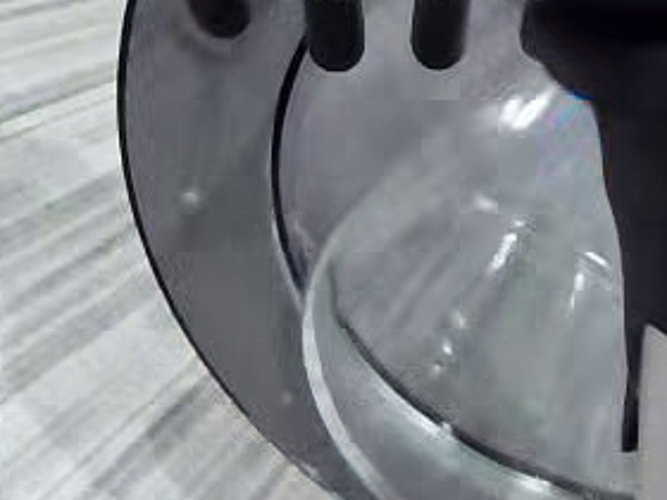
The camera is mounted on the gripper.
<question>Is the separation between point [399, 236] and the camera under 500 millimetres? (yes/no)</question>
<answer>yes</answer>
<question>Tell me the distance between the camera and point [630, 144].</question>
<answer>61 millimetres</answer>
<question>How far away from the viewer does point [632, 301] sit?</question>
<answer>79 millimetres</answer>
